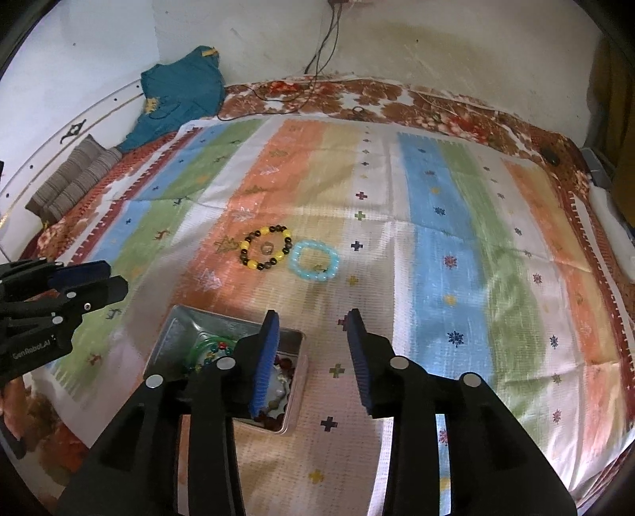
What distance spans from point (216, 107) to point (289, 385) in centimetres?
92.7

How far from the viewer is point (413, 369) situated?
0.072 m

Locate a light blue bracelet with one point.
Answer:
(313, 262)

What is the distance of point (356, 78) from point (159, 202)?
816 mm

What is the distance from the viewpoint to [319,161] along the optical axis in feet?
1.559

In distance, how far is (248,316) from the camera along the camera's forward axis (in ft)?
0.913

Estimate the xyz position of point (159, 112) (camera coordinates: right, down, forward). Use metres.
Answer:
(-0.593, -0.554, 0.655)

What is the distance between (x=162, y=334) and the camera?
19.7 centimetres

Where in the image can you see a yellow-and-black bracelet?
[266,252]

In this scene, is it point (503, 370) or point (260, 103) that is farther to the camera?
point (260, 103)

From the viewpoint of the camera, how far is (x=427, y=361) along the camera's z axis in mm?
233

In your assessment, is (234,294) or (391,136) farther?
(391,136)

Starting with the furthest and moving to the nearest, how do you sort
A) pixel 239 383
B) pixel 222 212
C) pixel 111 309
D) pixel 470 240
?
pixel 222 212, pixel 470 240, pixel 111 309, pixel 239 383

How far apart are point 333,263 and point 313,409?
183mm

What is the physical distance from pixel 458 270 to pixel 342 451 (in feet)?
0.893

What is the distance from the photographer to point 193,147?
22.57 inches

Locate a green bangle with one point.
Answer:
[202,349]

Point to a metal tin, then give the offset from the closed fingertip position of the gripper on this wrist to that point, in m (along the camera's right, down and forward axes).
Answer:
(174,325), offset (-0.145, 0.030, 0.082)

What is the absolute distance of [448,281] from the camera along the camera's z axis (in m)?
0.295

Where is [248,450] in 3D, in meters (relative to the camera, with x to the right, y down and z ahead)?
(-0.066, 0.182, 0.174)

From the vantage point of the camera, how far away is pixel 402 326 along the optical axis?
257 mm
